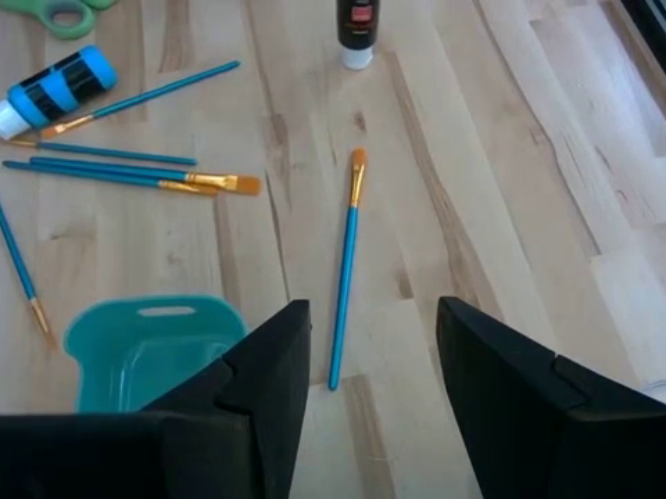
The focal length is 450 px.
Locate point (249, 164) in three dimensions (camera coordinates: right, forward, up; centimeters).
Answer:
(-6.6, 35.9, 6.8)

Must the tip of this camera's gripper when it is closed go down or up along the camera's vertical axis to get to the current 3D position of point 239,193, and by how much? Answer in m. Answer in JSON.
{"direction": "up", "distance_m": 0.061}

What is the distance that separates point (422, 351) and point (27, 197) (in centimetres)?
31.9

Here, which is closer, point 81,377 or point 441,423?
point 81,377

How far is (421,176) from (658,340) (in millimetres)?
202

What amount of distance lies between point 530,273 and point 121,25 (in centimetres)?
41.5

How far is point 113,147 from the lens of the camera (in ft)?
1.199

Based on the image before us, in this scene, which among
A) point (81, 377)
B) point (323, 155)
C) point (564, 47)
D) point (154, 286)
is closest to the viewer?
point (81, 377)

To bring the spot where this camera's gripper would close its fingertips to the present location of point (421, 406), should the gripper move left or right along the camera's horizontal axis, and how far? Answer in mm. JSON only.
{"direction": "right", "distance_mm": 45}

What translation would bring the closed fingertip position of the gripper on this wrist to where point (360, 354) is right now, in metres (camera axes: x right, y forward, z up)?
(0.006, 0.196, -0.053)

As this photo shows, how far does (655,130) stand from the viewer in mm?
368

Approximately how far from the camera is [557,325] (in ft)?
1.020

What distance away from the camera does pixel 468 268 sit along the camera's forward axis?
0.327 meters

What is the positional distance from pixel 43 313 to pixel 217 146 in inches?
6.88

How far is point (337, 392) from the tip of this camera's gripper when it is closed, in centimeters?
20.2

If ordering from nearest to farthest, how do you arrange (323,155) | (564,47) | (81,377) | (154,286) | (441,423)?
1. (81,377)
2. (441,423)
3. (154,286)
4. (323,155)
5. (564,47)

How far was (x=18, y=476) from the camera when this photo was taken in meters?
0.036

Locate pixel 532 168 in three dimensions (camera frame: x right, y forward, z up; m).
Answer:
(0.159, 0.356, 0.065)

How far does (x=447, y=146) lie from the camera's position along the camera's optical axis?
1.195 ft

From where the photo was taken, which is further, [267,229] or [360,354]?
[267,229]

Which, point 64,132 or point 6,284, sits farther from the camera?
point 64,132

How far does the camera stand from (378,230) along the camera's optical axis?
1.109 ft

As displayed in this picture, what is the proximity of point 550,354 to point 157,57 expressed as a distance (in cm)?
42.1

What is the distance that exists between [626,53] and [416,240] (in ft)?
0.895

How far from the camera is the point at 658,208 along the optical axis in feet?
1.123

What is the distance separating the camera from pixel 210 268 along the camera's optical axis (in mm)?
328

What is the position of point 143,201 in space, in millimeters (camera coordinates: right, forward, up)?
(-145, 348, 37)
